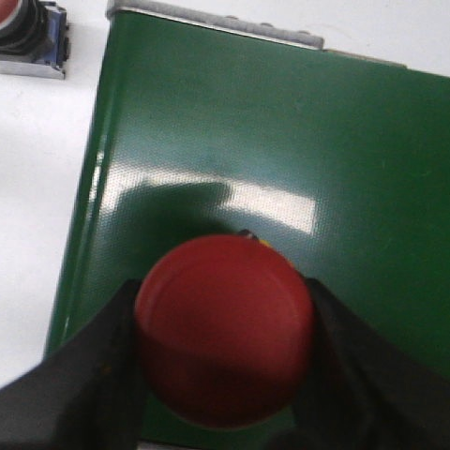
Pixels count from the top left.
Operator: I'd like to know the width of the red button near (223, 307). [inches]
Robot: Maybe 1.4 inches.
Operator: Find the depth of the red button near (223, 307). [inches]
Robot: 3.8 inches.
